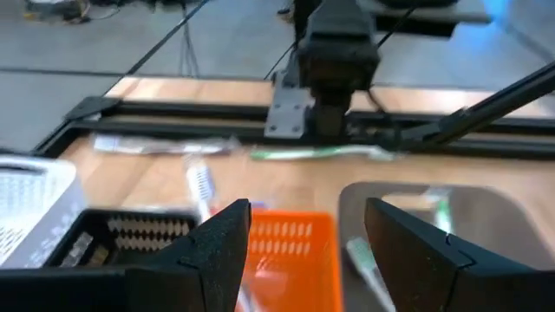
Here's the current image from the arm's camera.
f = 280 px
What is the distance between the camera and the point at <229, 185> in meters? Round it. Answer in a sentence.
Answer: I'd estimate 0.3 m.
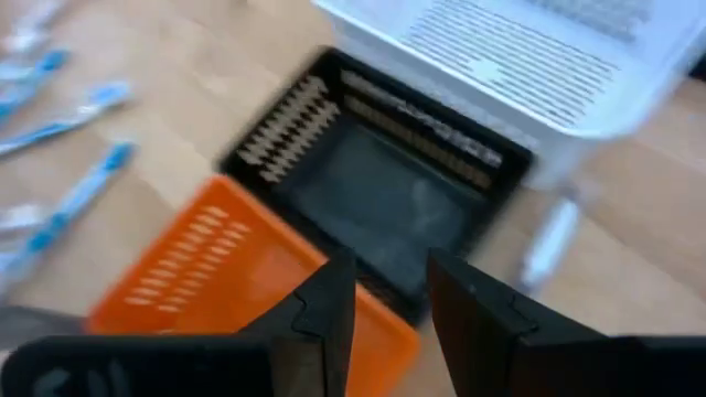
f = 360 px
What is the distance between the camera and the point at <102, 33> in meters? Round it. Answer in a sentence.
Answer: I'd estimate 0.4 m.
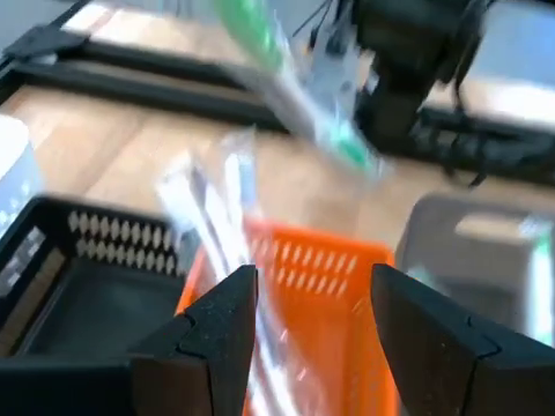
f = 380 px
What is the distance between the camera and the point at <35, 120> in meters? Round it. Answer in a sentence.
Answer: I'd estimate 0.3 m.
